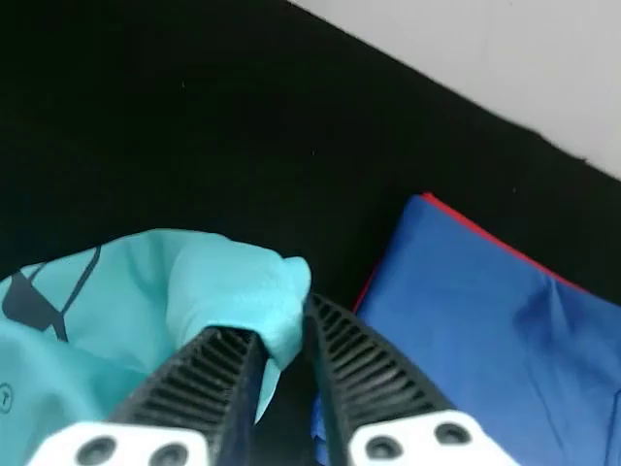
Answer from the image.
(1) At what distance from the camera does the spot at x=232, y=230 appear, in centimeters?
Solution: Close to 27.7 cm.
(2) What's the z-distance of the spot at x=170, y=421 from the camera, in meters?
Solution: Somewhere near 0.083 m.
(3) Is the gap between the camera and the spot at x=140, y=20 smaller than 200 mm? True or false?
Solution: false
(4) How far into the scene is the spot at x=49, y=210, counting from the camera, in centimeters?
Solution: I'd say 25.8 cm.
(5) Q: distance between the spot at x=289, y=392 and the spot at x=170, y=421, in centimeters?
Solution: ~18.3 cm
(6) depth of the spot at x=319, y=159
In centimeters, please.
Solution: Roughly 30.5 cm.
